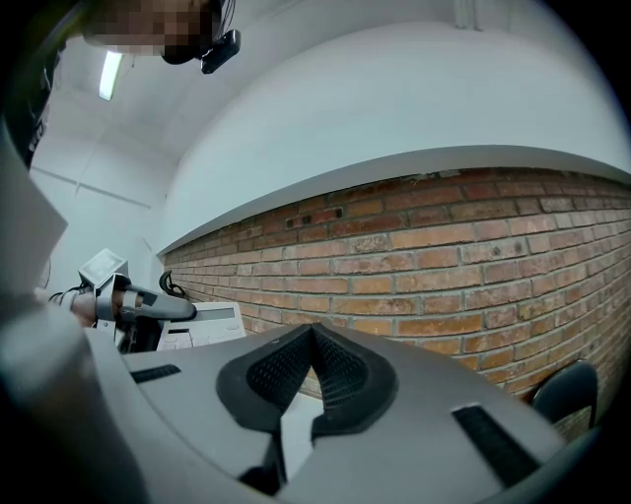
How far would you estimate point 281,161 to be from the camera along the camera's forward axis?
432 mm

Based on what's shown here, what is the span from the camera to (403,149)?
0.274m

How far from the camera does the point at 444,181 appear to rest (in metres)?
0.341

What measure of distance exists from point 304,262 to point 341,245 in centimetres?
14.2

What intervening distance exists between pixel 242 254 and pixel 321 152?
0.571 meters

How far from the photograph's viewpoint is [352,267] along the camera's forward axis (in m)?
0.432

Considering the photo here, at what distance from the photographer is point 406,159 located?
297 millimetres

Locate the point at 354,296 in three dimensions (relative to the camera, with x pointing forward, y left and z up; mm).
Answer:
(412, -113, -139)

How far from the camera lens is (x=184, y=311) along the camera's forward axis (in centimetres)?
16.4

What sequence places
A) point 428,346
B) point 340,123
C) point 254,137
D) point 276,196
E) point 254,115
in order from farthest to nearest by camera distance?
point 254,115 → point 254,137 → point 276,196 → point 340,123 → point 428,346

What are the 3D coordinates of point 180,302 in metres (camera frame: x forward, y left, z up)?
(0.166, 0.194, -0.078)

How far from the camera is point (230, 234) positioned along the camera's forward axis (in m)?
0.767

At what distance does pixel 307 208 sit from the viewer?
1.798 ft

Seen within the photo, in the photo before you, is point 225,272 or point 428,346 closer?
point 428,346

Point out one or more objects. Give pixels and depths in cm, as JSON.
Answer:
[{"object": "calculator", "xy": [201, 325], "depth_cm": 18.5}]

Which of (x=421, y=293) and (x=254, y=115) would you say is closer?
(x=421, y=293)

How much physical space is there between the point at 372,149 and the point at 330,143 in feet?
0.390

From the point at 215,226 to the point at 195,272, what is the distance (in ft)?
1.616
